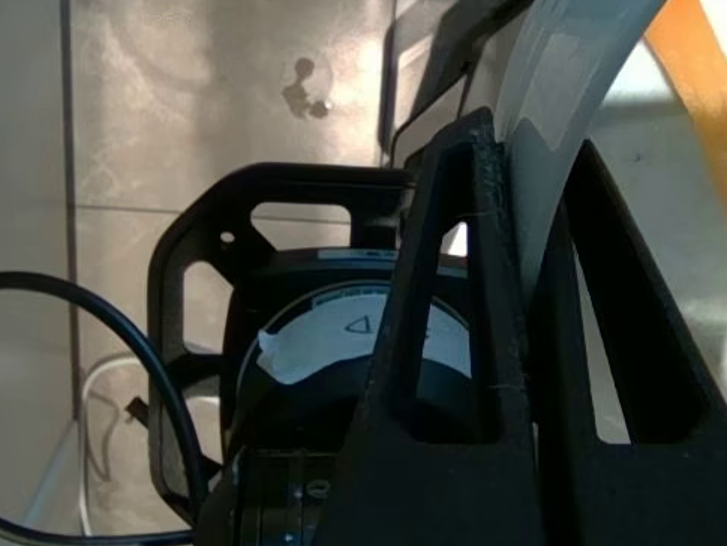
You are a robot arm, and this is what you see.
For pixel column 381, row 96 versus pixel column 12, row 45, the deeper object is pixel column 381, row 96.
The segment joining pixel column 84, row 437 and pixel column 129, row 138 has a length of 39 centimeters.
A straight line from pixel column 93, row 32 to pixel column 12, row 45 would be 22 centimeters long.
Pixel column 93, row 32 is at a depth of 107 centimeters.
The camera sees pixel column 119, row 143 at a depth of 113 centimeters.
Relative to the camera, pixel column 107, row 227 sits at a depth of 118 centimeters.
